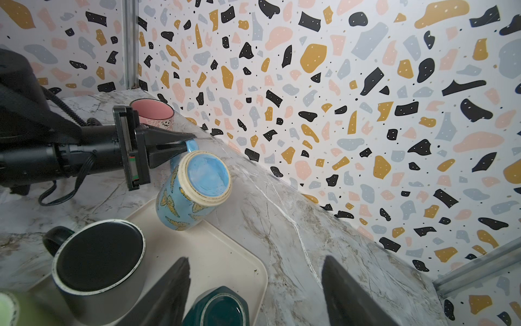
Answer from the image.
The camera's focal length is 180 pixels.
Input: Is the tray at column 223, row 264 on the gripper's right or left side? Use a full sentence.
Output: In this image, the tray at column 223, row 264 sits on the gripper's left.
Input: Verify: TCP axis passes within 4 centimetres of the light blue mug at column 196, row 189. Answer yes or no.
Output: no
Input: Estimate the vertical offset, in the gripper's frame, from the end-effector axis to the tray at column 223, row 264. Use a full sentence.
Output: The up/down offset of the tray at column 223, row 264 from the tool axis, in gripper coordinates, is 22.1 centimetres down.
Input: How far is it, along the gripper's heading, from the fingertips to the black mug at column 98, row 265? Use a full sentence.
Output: Counting only the direction the gripper points, the black mug at column 98, row 265 is ahead of the jaw tips by 6.7 centimetres.
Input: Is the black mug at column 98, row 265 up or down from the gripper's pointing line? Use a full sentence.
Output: For pointing at the black mug at column 98, row 265, the required vertical shift in the gripper frame is down.
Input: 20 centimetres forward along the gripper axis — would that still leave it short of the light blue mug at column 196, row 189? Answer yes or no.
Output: no
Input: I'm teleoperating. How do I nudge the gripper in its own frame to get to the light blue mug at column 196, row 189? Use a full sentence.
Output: Using the gripper's own axes, the move from the fingertips to the light blue mug at column 196, row 189 is 7.6 centimetres left, 5.0 centimetres down and 13.6 centimetres forward.
